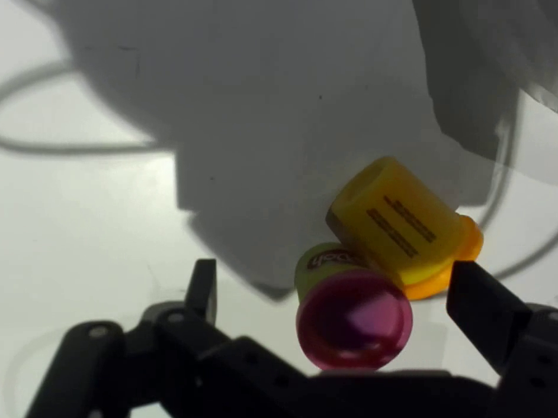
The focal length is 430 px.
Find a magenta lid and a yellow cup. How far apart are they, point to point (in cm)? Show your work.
Magenta lid: at (354, 320), depth ≈ 19.2 cm
Yellow cup: at (391, 219), depth ≈ 19.1 cm
Gap across the image ≈ 4.7 cm
Depth gap = 19.2 − 19.1 = 0.1 cm
Straight-line distance = √(gap across the image² + depth gap²) = √(4.7² + 0.1²) = 4.7 cm
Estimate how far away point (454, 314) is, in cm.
15.5
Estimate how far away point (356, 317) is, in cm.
19.2
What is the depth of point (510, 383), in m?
0.084
